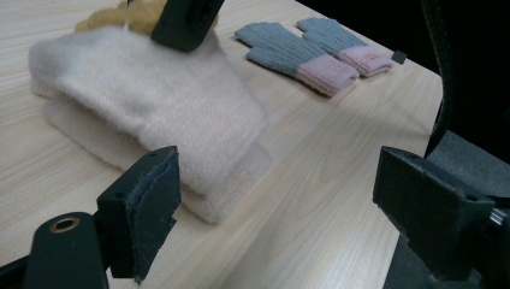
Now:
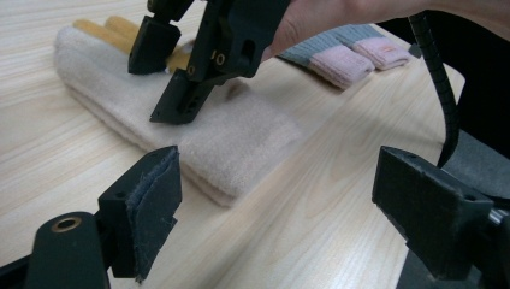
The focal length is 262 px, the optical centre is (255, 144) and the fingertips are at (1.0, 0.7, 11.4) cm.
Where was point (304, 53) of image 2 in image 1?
[292, 64]
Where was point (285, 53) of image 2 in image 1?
[273, 64]
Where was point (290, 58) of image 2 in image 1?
[278, 69]
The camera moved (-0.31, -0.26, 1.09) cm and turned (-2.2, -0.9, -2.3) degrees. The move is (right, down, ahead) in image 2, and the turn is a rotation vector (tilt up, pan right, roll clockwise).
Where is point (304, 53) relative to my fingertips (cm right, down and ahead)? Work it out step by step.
Match in image 1: (292, 64)
Lens distortion: small
With the camera's turn undone = (292, 64) rotated by (2.2, 0.9, 2.3) degrees = (300, 54)
Disparity in x = 300 - 304 = -4 px, too small to triangulate
Depth ≈ 28.9 cm
Right of the camera = (x - centre x) × depth / focal length = (304 - 255) × 28.9 / 262 = 5.4 cm
Down from the camera = (y - centre y) × depth / focal length = (53 - 144) × 28.9 / 262 = -10.0 cm
Offset = (right, down, depth) - fingertips = (5.4, -10.0, 28.9) - (1.0, 0.7, 11.4) = (4.4, -10.7, 17.5) cm
Would the fingertips close on that exact spot? no
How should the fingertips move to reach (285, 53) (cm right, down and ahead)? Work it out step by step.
Match in image 1: (273, 64)
Lens distortion: small
With the camera's turn undone = (273, 64) rotated by (2.2, 0.9, 2.3) degrees = (281, 54)
Disparity in x = 281 - 285 = -4 px, too small to triangulate
Depth ≈ 29.0 cm
Right of the camera = (x - centre x) × depth / focal length = (285 - 255) × 29.0 / 262 = 3.3 cm
Down from the camera = (y - centre y) × depth / focal length = (53 - 144) × 29.0 / 262 = -10.1 cm
Offset = (right, down, depth) - fingertips = (3.3, -10.1, 29.0) - (1.0, 0.7, 11.4) = (2.3, -10.8, 17.6) cm
Would the fingertips close on that exact spot? no
